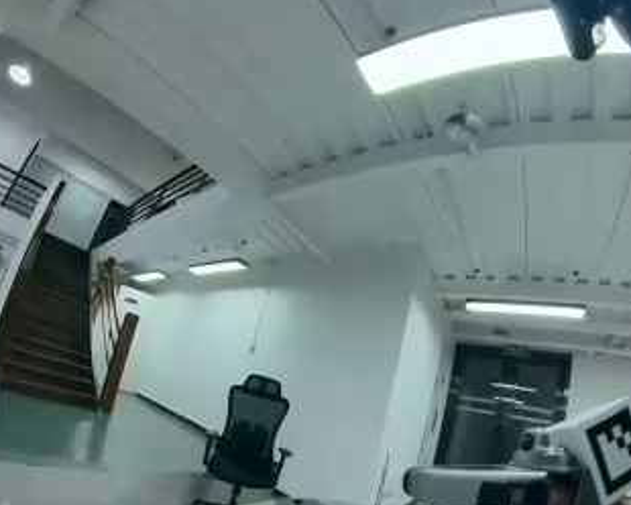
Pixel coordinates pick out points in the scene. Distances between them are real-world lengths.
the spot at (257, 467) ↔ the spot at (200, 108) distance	2.70 m
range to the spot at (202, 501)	1.76 m
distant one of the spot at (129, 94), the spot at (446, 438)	The spot at (446, 438)
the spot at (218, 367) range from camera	3.88 m
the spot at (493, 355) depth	4.46 m
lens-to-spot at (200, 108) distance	2.26 m
